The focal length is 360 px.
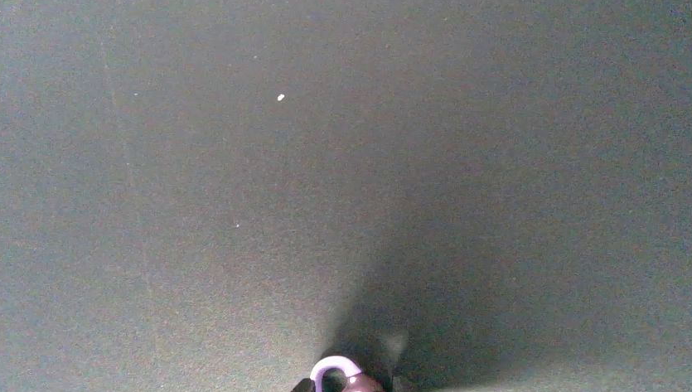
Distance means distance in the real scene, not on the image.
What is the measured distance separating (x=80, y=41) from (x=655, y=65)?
21.2 cm

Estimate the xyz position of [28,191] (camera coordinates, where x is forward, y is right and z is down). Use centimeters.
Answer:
(15.6, -14.0, -0.2)

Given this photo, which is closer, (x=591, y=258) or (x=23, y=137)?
(x=591, y=258)

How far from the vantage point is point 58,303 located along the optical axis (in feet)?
0.486

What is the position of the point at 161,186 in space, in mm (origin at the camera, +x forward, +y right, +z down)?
(139, -72, -4)

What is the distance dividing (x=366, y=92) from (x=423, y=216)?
0.046 meters

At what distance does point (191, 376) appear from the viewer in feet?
0.430

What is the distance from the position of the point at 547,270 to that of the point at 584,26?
74 mm

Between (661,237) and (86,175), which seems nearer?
(661,237)

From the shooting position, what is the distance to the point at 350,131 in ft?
0.400

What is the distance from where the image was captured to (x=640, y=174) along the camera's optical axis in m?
0.102

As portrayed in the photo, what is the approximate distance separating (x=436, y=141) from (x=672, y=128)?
65 mm

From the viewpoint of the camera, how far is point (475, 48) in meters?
0.114

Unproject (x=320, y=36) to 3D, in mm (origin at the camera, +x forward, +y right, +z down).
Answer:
(127, -9, -57)

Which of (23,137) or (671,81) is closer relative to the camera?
(671,81)

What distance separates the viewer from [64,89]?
15.4 cm

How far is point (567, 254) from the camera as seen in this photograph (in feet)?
0.343

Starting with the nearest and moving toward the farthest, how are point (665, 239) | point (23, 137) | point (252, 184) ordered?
point (665, 239) → point (252, 184) → point (23, 137)

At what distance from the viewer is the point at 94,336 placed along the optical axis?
0.468 ft

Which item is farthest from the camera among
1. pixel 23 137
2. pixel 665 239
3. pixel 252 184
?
pixel 23 137

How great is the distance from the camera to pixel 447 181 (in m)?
0.114

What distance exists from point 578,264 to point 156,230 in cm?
14.6

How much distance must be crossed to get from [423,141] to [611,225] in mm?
59
